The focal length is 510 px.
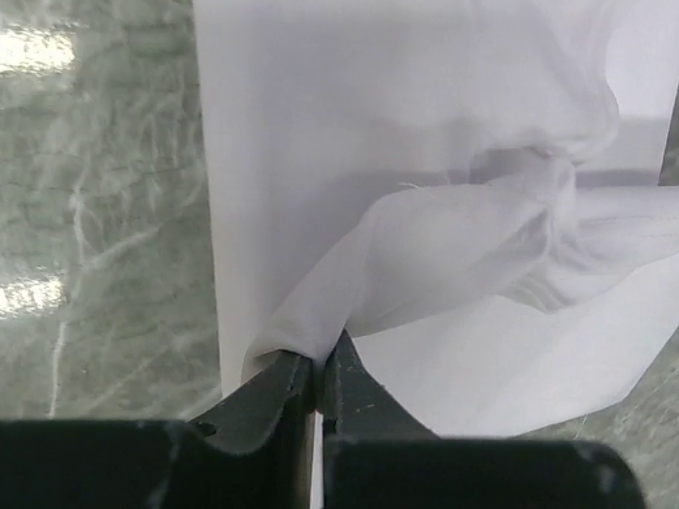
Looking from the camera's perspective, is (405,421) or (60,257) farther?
(60,257)

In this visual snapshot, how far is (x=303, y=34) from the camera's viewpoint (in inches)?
7.01

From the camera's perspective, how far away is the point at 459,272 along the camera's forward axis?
0.602 feet

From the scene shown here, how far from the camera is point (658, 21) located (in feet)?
0.752

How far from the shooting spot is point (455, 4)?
0.628 feet

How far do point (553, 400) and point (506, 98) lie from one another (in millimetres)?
177

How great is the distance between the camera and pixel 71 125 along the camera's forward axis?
6.45 inches

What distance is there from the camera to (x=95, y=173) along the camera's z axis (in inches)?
6.71

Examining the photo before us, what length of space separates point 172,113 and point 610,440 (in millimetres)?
324

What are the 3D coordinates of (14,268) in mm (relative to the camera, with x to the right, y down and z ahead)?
(-108, 5, 170)

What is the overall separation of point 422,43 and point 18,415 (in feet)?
0.668

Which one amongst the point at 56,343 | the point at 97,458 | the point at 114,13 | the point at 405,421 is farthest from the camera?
the point at 56,343

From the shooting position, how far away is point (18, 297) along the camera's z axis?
0.173 m

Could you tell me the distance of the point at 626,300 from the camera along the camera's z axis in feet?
0.918

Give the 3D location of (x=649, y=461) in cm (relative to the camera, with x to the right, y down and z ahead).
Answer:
(21.9, 14.6, 34.8)

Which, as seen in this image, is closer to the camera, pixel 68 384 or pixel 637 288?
pixel 68 384

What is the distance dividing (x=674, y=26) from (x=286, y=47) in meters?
0.184

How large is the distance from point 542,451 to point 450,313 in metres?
0.209

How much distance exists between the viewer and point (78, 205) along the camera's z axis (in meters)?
0.171

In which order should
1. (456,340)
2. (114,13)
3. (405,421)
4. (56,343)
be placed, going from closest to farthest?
(405,421)
(114,13)
(56,343)
(456,340)

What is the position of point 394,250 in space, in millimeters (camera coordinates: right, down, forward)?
(19, -1, 173)

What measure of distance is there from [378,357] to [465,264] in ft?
0.234
